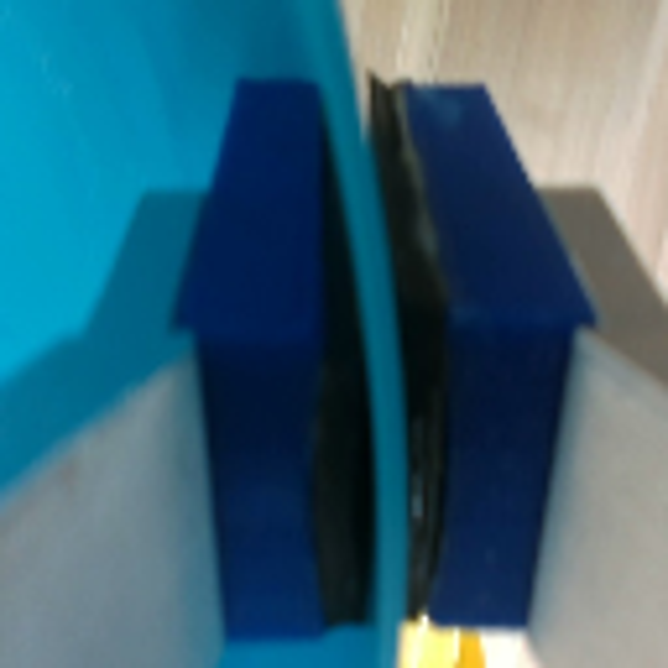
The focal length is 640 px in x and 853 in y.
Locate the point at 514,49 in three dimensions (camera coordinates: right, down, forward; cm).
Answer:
(14.3, -17.0, 52.0)

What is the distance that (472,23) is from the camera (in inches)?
20.50

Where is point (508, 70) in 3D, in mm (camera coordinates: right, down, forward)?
(140, -158, 522)

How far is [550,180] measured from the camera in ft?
1.73

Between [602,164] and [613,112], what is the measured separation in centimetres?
3.2

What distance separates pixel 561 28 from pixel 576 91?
39 mm

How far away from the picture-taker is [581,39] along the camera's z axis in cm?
51.8

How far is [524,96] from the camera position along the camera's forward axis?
523 mm

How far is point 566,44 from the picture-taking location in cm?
51.8

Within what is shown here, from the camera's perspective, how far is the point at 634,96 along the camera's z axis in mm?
519

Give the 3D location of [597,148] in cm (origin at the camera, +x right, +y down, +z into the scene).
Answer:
(21.1, -11.1, 52.3)

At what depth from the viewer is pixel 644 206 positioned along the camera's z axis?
523 mm

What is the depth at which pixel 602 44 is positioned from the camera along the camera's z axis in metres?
0.52

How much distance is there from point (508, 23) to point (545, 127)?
0.07 m

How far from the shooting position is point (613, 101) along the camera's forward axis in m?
0.52
